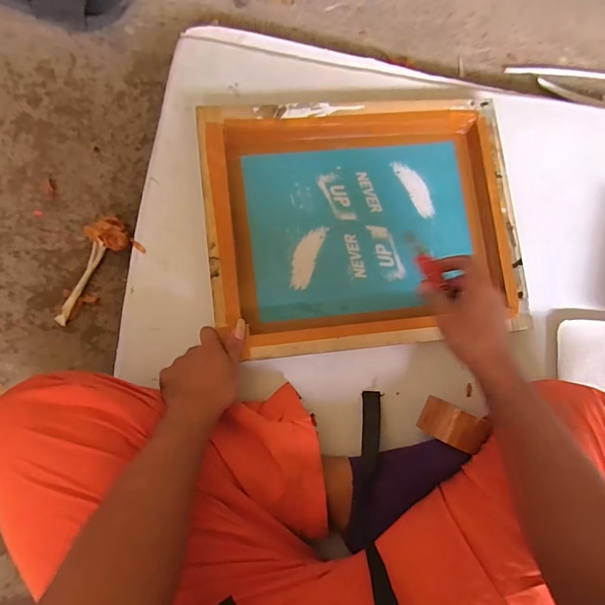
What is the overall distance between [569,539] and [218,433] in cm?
36.4

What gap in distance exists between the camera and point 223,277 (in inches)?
22.97

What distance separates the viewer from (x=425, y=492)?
519 mm

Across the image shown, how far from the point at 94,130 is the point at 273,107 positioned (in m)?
0.304

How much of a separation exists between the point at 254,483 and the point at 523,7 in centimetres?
98.8

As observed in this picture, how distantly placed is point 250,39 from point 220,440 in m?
0.609

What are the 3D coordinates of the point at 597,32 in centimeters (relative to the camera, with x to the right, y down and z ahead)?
(58.1, -52.9, 87.8)

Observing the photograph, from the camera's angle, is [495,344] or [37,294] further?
[37,294]

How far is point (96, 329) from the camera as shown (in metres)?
0.644

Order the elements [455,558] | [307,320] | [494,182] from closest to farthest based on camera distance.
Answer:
[455,558] → [307,320] → [494,182]

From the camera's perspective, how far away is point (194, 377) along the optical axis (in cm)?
49.7

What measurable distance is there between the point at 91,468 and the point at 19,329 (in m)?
0.332

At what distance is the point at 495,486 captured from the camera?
0.482 metres

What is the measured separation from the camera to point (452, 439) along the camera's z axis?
0.550 metres

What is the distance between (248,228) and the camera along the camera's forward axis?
0.635 meters

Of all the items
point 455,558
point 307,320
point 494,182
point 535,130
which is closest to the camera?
point 455,558

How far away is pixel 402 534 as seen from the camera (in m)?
0.474

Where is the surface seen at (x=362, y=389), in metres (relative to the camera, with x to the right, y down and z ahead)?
(0.089, 0.132, 0.623)

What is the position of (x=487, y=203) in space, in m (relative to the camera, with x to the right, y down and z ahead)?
(0.289, -0.152, 0.673)

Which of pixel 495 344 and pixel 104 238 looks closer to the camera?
pixel 495 344

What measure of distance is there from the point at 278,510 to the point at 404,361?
0.915 ft

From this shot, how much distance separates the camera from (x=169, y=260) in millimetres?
607

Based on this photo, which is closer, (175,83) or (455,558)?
(455,558)
